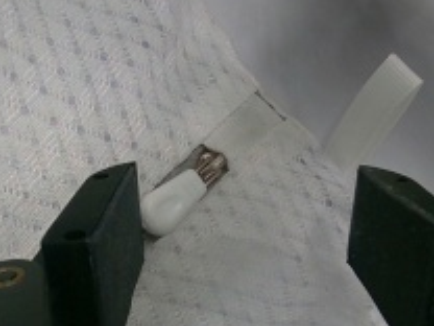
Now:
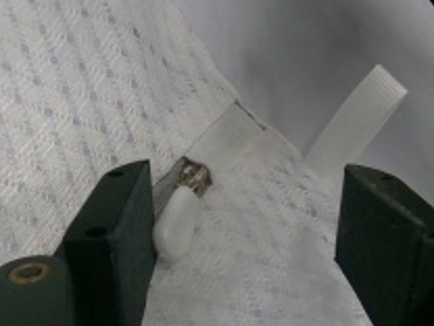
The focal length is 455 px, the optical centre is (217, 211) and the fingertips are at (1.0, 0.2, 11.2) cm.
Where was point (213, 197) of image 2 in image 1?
[228, 184]
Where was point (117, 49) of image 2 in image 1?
[140, 42]
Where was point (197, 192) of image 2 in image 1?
[211, 179]
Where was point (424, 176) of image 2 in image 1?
out of view
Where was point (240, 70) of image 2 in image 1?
[263, 60]
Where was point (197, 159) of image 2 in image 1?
[214, 147]
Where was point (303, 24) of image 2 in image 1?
[328, 9]
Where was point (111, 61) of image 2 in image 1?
[132, 53]
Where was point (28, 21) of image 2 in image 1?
[53, 15]
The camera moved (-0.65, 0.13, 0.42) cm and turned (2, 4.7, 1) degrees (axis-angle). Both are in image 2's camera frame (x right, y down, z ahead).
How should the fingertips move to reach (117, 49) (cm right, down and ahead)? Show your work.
In image 1: (140, 42)
Lens distortion: small
With the camera's turn undone = (140, 42) rotated by (-2, -4.7, -1) degrees = (99, 59)
Parallax in x = 99 − 117 = -18 px
Pixels from centre = 99 − 217 = -118 px
Depth = (focal length × move right − pixels from centre × move ahead) ÷ parallax = (455 × (-0.65) − (-118) × 0.42) ÷ (-18) = (-295.75 − (-49.56)) ÷ (-18) = -246.19 ÷ (-18) = 13.7 cm
Right of the camera = (x − centre x) × depth ÷ focal length = (117 − 217) × 13.7 ÷ 455 = -3.0 cm
Down from the camera = (y − centre y) × depth ÷ focal length = (49 − 211) × 13.7 ÷ 455 = -4.9 cm
From the fingertips = (right, down, depth) − fingertips = (-3.0, -4.9, 13.7) − (1.0, 0.2, 11.2) = (-4.0, -5.1, 2.5) cm
If I closed now, would that point be between the fingertips? no
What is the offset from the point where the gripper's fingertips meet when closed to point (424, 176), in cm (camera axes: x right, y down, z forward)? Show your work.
In image 1: out of view, so can't triangulate
Estimated depth ≈ 20.8 cm
Right of the camera = (x − centre x) × depth ÷ focal length = (424 − 217) × 20.8 ÷ 455 = 9.5 cm
Down from the camera = (y − centre y) × depth ÷ focal length = (176 − 211) × 20.8 ÷ 455 = -1.6 cm
From the fingertips = (right, down, depth) − fingertips = (9.5, -1.6, 20.8) − (1.0, 0.2, 11.2) = (8.5, -1.8, 9.6) cm
If I closed now, would that point be between the fingertips? no
